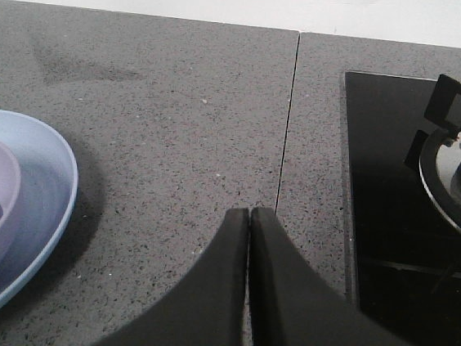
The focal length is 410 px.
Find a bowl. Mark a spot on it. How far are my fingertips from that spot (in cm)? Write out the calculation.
Where the fingertips would meet: pixel (252, 237), depth ≈ 12.0 cm
Bowl: pixel (5, 177), depth ≈ 29.5 cm
Ahead = object depth − fingertip depth = 29.5 − 12.0 = 17.5 cm
Right of the fingertips ≈ -17.7 cm
Down from the fingertips ≈ 0.1 cm
Straight-line distance = √(ahead² + right² + down²) = √(17.5² + (-17.7)² + 0.1²) = 24.9 cm
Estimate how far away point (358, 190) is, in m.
0.334
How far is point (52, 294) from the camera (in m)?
0.251
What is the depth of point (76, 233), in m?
0.285
